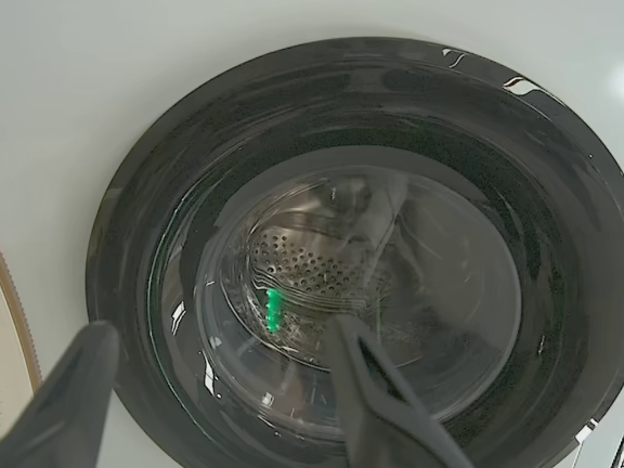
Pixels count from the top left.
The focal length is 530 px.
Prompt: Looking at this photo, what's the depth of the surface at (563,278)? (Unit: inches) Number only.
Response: 17

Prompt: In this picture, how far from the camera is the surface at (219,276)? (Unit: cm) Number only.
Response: 51

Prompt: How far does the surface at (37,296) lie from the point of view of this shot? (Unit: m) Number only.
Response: 0.50

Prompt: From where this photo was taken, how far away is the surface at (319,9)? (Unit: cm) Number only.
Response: 37

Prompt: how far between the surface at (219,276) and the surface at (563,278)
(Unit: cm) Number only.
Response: 29

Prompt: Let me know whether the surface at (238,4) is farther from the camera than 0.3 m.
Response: yes

